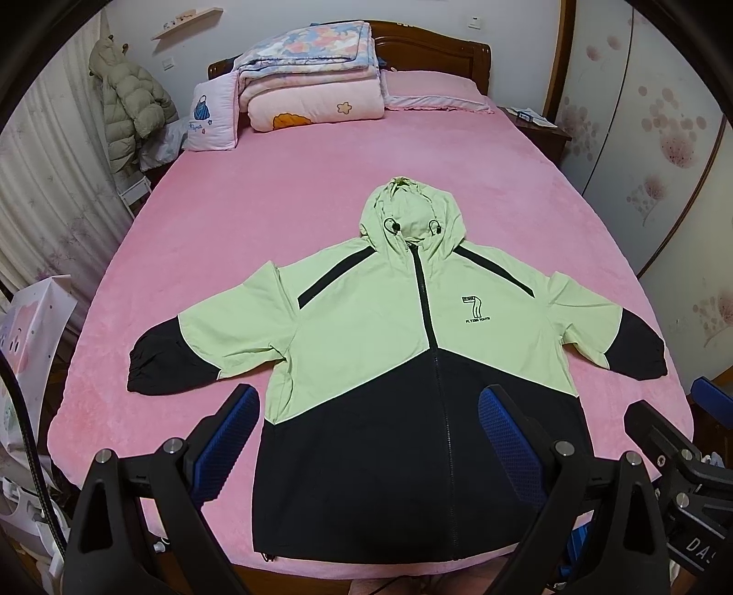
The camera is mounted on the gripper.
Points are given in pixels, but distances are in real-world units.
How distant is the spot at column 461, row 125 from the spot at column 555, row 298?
100.9 centimeters.
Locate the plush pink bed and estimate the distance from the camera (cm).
column 284, row 201, 74.7 centimeters
